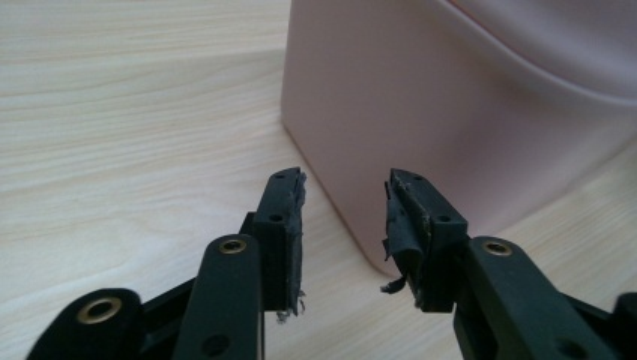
Give the depth of the box at pixel x=451, y=113 relative to the camera. Give it in inches. Number only.
Answer: 4.5
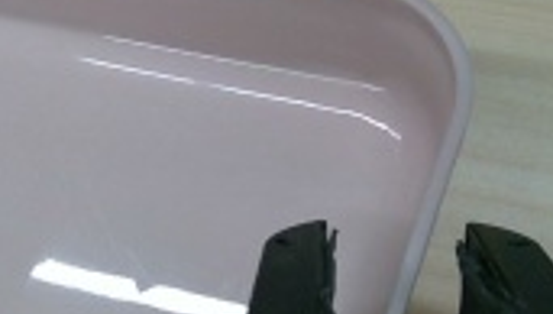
Give the depth of the point at x=531, y=11 relative to the camera. Give it in inches. Number only.
Answer: 8.9
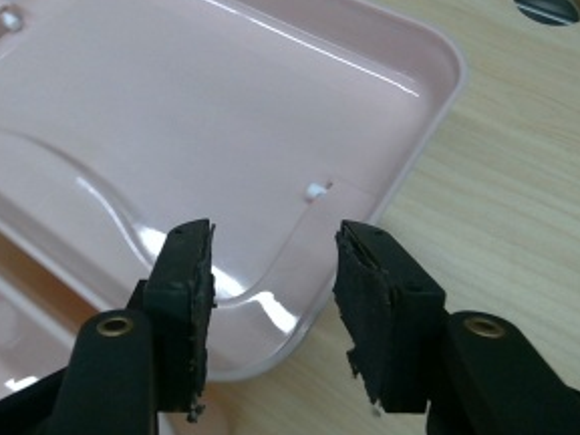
Give the depth of the point at x=196, y=93 relative to the camera. Give it in inches. Number only.
Answer: 7.4
